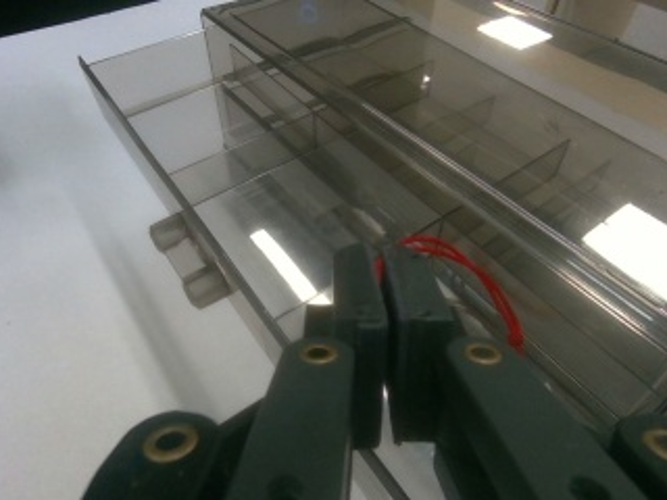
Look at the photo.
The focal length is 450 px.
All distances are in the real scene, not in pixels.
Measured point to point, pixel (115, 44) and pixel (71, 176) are 183 millimetres apart.
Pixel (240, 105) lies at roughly 226 millimetres from the camera.
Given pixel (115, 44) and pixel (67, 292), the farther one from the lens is pixel (115, 44).
